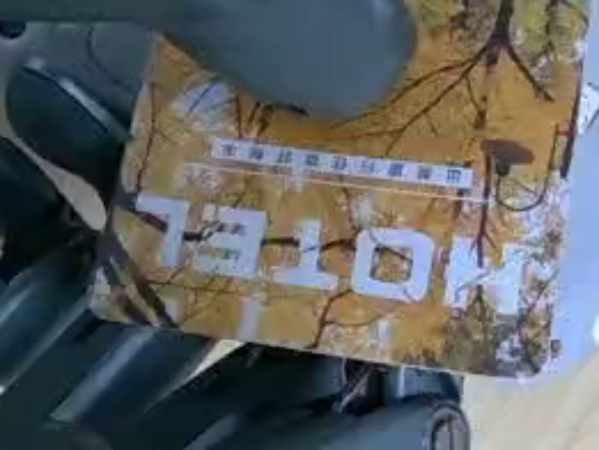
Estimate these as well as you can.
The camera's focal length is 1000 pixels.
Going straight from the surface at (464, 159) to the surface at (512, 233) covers one centimetre.
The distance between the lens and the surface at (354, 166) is twelve centimetres.
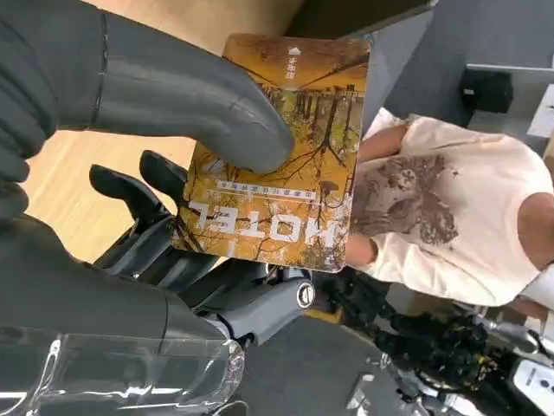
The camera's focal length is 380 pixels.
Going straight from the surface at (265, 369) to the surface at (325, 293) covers fifty-six centimetres.
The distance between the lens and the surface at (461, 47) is two hundred seventy-one centimetres.
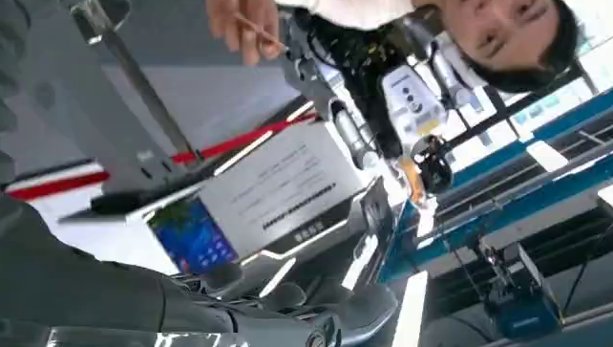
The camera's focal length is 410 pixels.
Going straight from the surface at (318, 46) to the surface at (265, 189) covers six hundred one centimetres.
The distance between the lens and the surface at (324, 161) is seven hundred seventy-four centimetres.
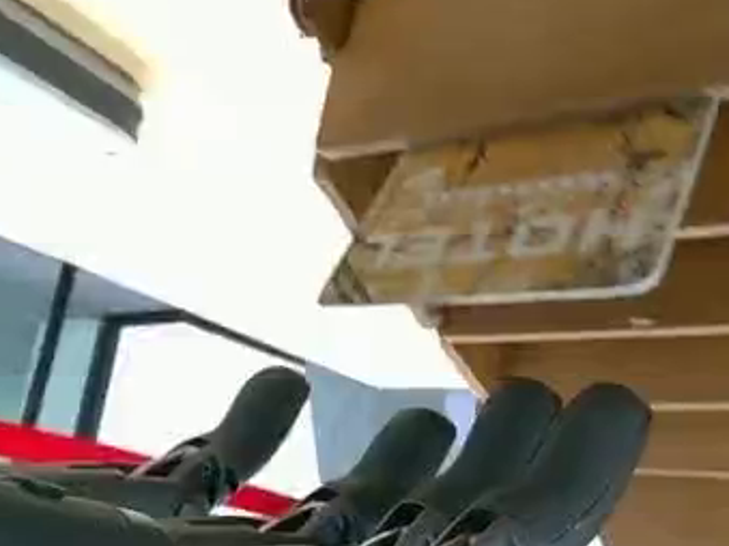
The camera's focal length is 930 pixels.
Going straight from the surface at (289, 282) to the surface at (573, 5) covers forty centimetres.
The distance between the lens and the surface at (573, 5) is fifteen centimetres.
